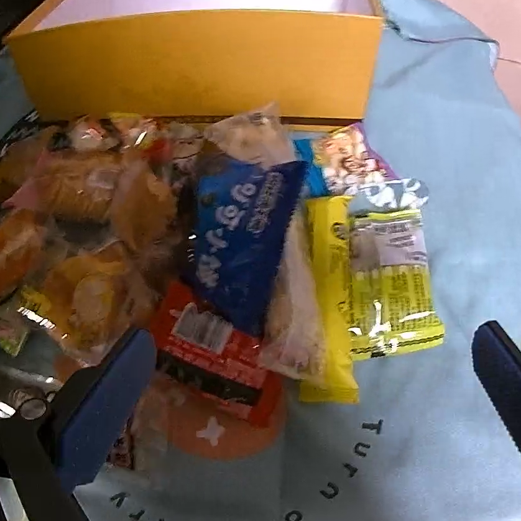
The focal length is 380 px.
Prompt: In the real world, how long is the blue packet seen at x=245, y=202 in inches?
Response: 3.2

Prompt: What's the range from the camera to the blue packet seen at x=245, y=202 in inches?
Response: 7.8

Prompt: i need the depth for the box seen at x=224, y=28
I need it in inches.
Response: 9.8

